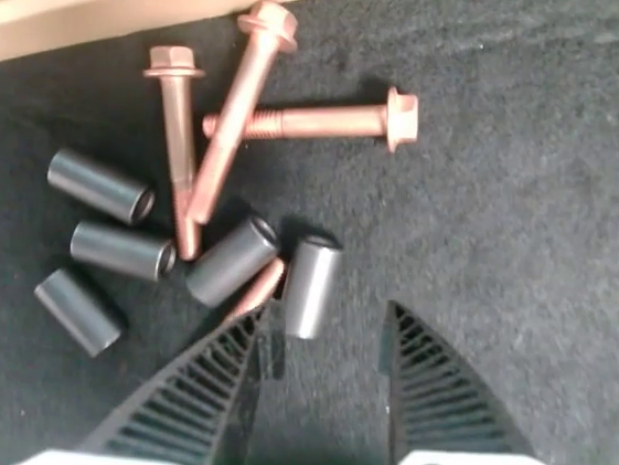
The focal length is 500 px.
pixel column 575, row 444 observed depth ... 18.9 centimeters
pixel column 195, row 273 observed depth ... 18.3 centimeters
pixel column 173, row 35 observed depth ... 18.5 centimeters
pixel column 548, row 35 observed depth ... 16.8 centimeters
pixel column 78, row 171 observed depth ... 18.1 centimeters
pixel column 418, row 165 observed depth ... 18.1 centimeters
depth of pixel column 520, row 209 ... 17.9 centimeters
